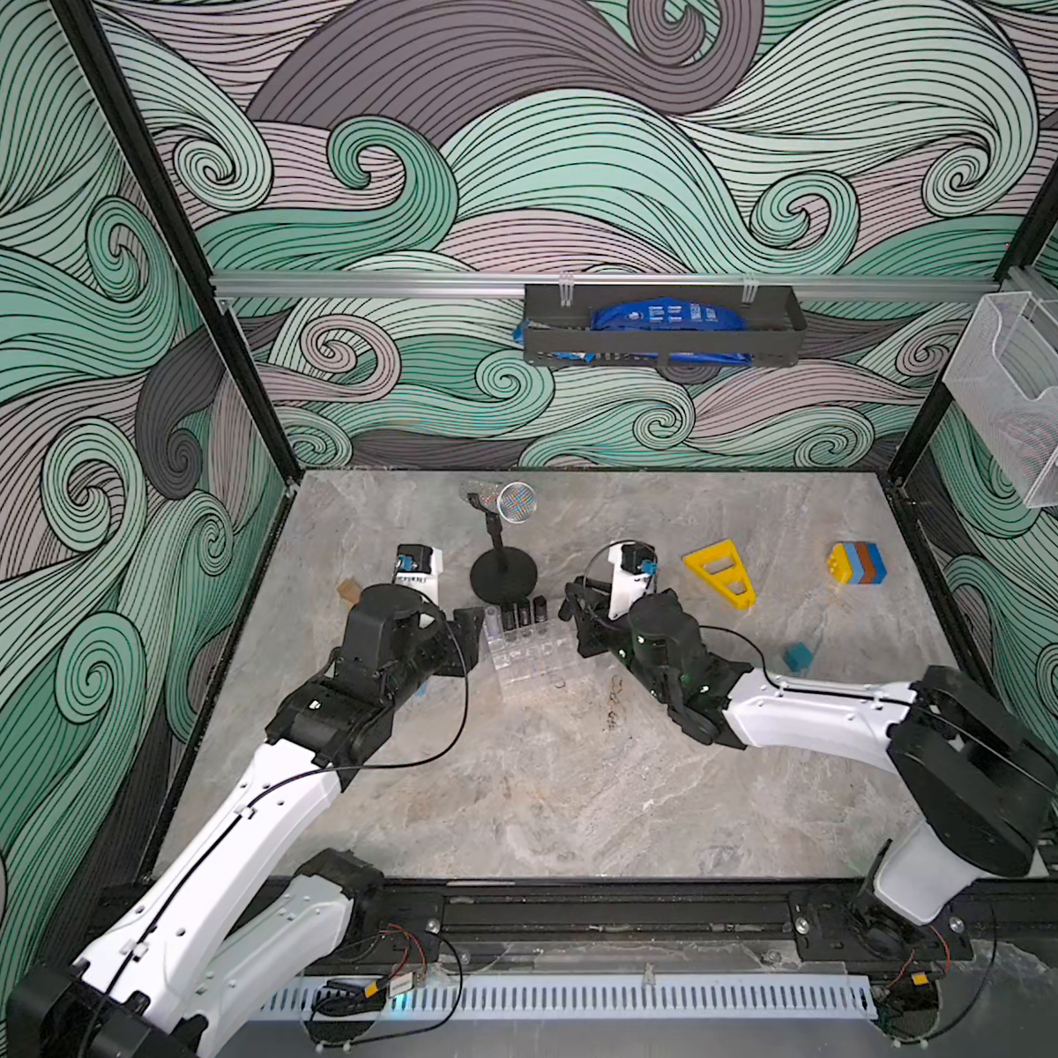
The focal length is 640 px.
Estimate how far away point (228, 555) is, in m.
1.061
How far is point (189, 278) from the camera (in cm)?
93.6
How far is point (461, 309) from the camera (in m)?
1.023
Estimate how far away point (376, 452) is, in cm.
125.8
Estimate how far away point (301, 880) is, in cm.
63.5
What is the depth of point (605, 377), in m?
1.124
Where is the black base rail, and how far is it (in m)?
(407, 916), 0.736 m
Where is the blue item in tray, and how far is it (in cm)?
(651, 315), 94.5 cm
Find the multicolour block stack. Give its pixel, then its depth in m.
(846, 562), 1.065 m
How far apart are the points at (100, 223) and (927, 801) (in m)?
1.050
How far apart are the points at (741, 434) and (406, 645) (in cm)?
84.5
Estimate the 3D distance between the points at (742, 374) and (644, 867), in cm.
79.2
